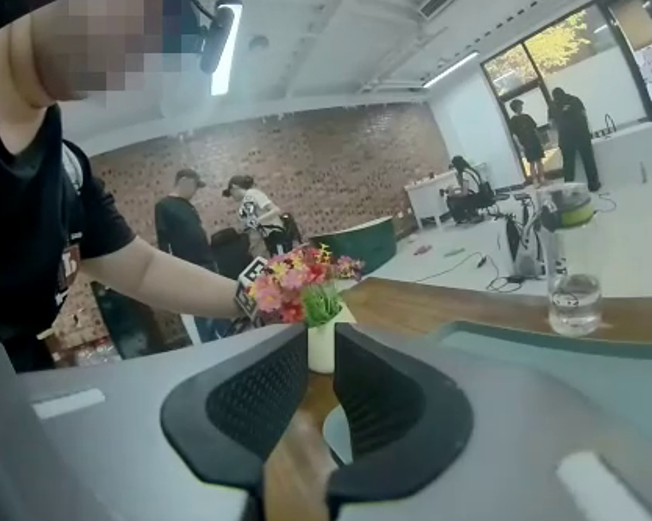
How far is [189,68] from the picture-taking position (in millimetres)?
1734

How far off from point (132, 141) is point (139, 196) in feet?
2.31

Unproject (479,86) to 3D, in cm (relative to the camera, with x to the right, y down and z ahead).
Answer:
(307.6, -321.9, 332.0)

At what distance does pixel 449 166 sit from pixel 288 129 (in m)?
3.75

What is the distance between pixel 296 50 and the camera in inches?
84.29

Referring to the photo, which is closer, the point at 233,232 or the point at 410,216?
the point at 233,232

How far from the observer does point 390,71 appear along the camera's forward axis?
2893 mm

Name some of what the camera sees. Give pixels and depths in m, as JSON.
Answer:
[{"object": "flower", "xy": [297, 280], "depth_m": 0.305}]

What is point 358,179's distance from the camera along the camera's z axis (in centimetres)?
356.6

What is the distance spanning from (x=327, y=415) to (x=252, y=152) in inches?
122.94

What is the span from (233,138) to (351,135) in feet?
6.20

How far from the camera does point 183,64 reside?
1653 millimetres

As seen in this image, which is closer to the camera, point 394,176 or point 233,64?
point 233,64

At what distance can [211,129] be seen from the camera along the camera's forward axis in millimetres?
2522

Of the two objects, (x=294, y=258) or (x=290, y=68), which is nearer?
(x=294, y=258)

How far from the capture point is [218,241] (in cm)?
250.4

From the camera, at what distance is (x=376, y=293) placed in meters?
0.60

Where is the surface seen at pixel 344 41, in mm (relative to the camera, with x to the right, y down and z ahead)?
(256, -2713, 2160)
